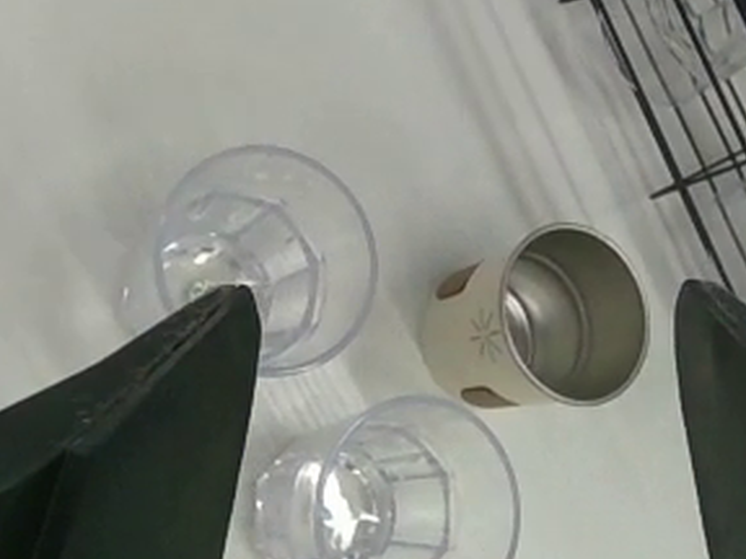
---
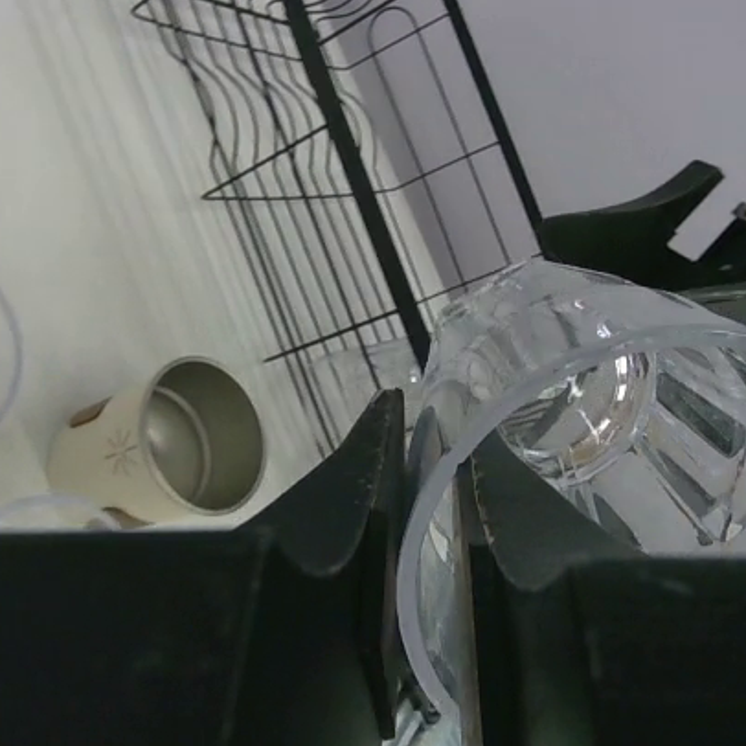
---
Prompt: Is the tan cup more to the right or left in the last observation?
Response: left

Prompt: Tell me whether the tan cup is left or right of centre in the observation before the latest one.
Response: right

